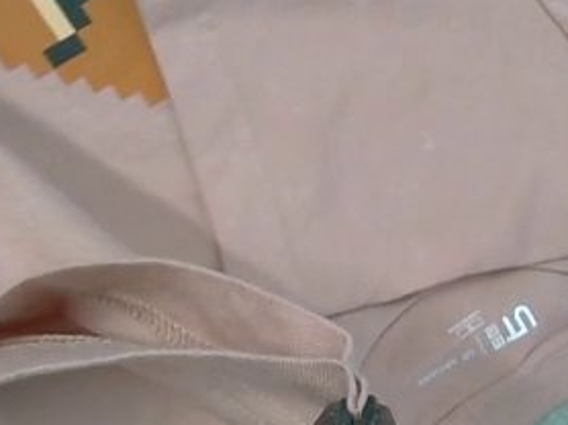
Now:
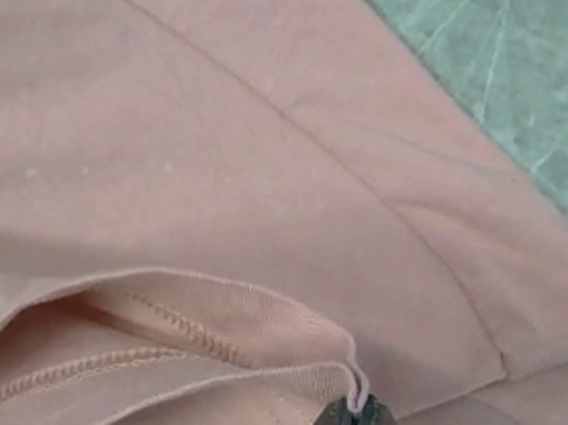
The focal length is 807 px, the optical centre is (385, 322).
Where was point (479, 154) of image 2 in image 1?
out of view
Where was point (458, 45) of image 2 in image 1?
out of view
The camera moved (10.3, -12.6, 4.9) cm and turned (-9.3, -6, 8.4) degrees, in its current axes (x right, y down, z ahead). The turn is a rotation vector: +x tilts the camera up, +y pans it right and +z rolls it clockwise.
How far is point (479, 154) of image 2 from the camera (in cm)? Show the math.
Match in image 1: out of view, so can't triangulate
Depth by eye ≈ 25.8 cm
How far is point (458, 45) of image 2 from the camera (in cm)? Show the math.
Match in image 1: out of view, so can't triangulate
Depth by eye ≈ 26.0 cm
